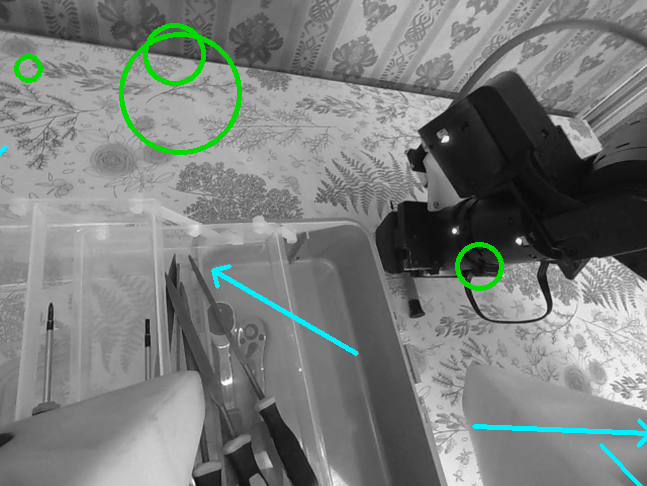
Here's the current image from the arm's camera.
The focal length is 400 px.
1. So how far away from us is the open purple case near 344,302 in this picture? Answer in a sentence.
The camera is 39.0 centimetres from the open purple case near 344,302.
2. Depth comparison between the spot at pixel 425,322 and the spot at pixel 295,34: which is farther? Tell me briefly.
the spot at pixel 295,34
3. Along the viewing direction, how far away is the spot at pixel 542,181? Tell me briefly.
Around 23.3 centimetres.
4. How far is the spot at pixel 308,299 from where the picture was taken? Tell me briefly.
Roughly 38.0 centimetres from the viewpoint.
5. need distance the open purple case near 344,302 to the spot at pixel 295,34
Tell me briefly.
About 35.1 centimetres.
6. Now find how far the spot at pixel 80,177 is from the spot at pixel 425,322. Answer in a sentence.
It's about 36.6 centimetres.
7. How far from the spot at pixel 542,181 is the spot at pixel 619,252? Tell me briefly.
Straight line: 5.6 centimetres.
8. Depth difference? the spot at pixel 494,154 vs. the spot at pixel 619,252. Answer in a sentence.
I'd say 3.6 centimetres.
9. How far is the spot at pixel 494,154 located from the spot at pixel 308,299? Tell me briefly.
About 21.3 centimetres apart.
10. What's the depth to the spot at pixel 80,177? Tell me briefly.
Somewhere near 35.8 centimetres.
